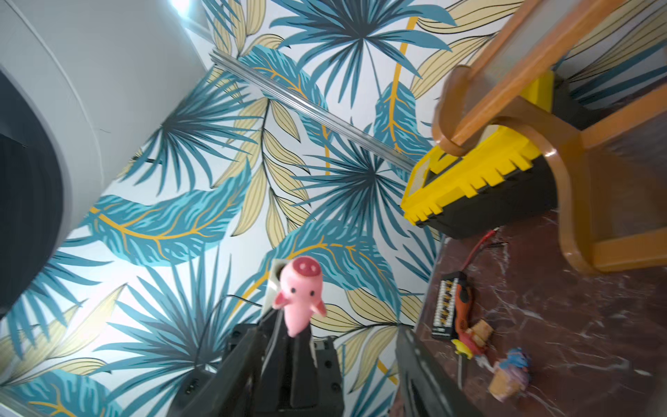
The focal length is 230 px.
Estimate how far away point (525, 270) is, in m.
0.41
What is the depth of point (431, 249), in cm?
78.4
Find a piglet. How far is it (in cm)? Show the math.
Pixel: (299, 296)
Opposite edges: (285, 266), (312, 314)
Apparent span = √((312 − 285)² + (314 − 266)²) = 55 px
True span ≈ 3.1 cm
Distance = focal length × true span ÷ apparent span = 230 × 3.1 ÷ 55 = 13.0 cm
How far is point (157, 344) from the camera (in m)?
0.60
